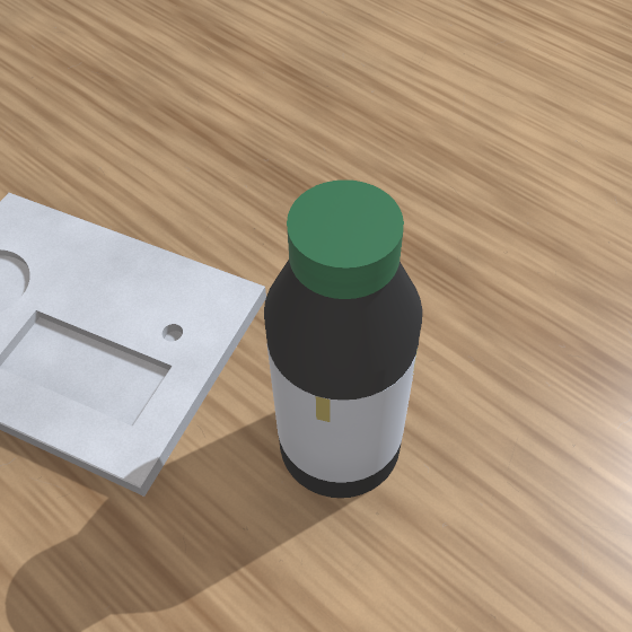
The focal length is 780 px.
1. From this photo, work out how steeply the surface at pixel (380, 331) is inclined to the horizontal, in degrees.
approximately 68 degrees
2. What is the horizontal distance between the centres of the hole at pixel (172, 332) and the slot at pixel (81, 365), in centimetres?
approximately 3.8 cm
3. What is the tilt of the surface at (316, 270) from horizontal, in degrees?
approximately 90 degrees
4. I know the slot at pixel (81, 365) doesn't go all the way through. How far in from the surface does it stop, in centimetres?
approximately 0.5 cm
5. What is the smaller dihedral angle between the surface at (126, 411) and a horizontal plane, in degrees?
approximately 0 degrees
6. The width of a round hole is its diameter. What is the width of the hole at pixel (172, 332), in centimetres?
approximately 0.9 cm
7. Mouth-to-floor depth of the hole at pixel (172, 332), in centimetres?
approximately 0.5 cm
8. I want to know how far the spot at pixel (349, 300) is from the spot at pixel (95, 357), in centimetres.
approximately 15.7 cm
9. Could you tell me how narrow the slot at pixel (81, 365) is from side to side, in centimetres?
approximately 3.0 cm
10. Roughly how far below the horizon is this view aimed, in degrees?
approximately 55 degrees
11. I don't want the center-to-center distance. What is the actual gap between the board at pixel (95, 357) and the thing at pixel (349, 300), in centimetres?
approximately 3.4 cm
